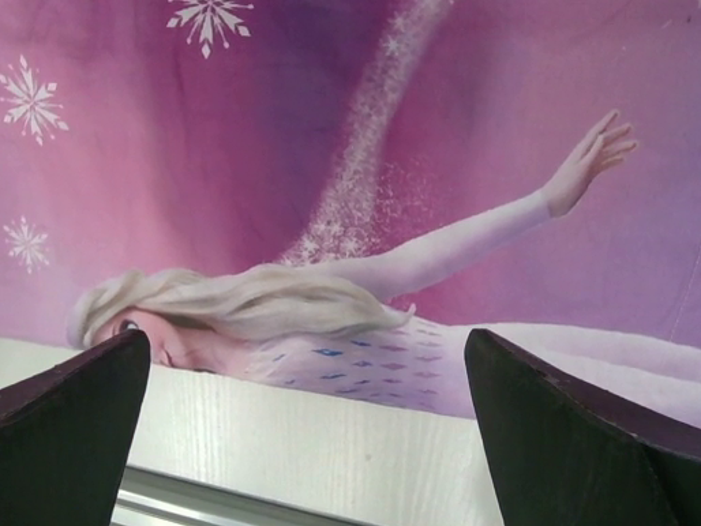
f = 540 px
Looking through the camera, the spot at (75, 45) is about 9.8 in away.
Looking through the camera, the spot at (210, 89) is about 9.7 in away.
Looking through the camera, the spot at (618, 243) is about 9.6 in away.
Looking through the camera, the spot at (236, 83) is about 9.6 in away.
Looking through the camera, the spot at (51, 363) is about 13.8 in away.
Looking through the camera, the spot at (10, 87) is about 10.5 in away.
